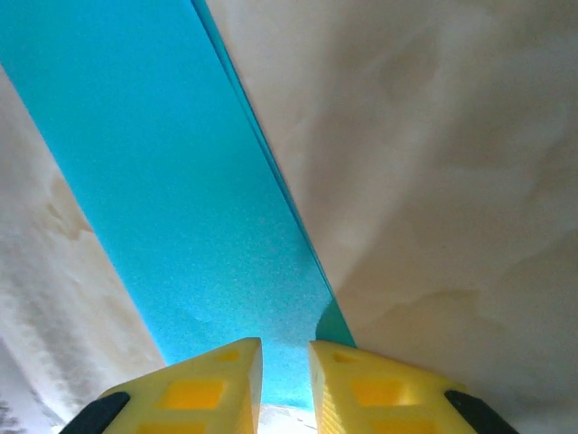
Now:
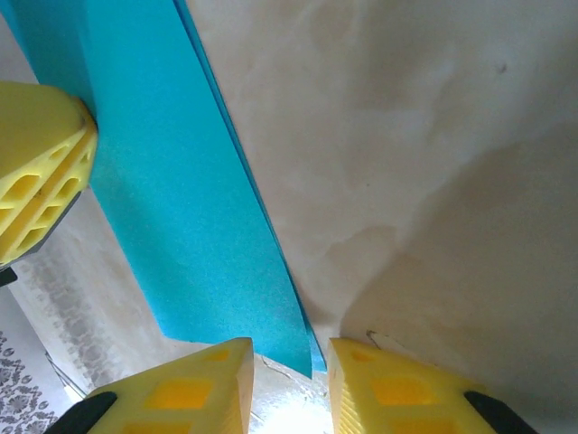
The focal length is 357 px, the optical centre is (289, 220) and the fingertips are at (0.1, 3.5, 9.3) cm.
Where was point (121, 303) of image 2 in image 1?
[126, 348]
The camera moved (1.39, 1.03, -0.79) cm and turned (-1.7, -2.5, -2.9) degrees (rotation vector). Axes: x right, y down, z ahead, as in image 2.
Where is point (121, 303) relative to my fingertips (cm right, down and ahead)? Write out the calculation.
Same point in image 1: (126, 348)
Lens distortion: small
Without the rotation = (126, 348) rotated by (1.7, 2.5, 2.9) degrees = (140, 326)
Parallax in y = 326 − 303 = 23 px
Pixels from centre = 326 − 220 = 106 px
Depth = (focal length × move down − pixels from centre × move ahead) ÷ parallax = (357 × 1.03 − 106 × (-0.79)) ÷ 23 = (367.71 − (-83.74)) ÷ 23 = 451.45 ÷ 23 = 19.6 cm
Right of the camera = (x − centre x) × depth ÷ focal length = (121 − 289) × 19.6 ÷ 357 = -9.2 cm
Down from the camera = (y − centre y) × depth ÷ focal length = (303 − 220) × 19.6 ÷ 357 = 4.6 cm
From the fingertips = (right, down, depth) − fingertips = (-9.2, 4.6, 19.6) − (0.1, 3.5, 9.3) = (-9.3, 1.1, 10.3) cm
If I closed now, would that point be between the fingertips? no
